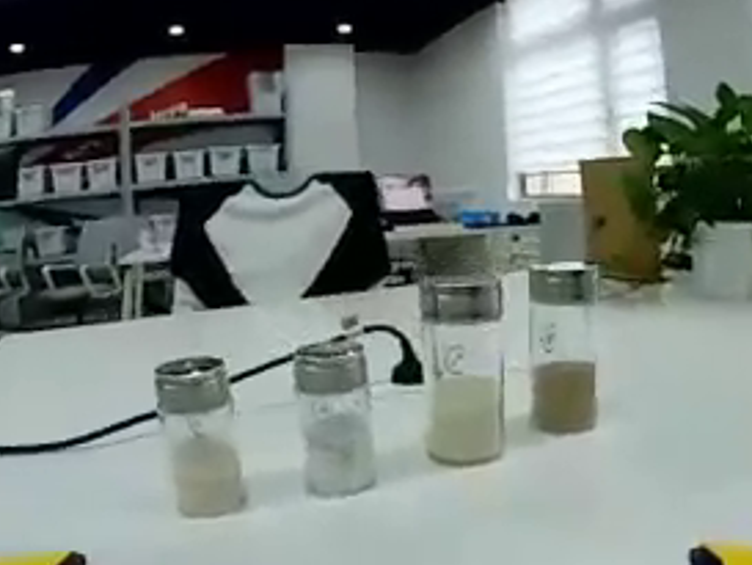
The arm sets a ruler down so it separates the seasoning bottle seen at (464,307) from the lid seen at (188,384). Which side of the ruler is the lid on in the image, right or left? left
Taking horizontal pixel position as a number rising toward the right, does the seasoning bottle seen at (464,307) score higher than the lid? yes
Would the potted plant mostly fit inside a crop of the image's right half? yes
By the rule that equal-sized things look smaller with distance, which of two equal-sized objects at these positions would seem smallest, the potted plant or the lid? the potted plant
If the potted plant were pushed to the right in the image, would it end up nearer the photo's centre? no
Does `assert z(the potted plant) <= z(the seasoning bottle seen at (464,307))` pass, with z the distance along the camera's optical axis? no
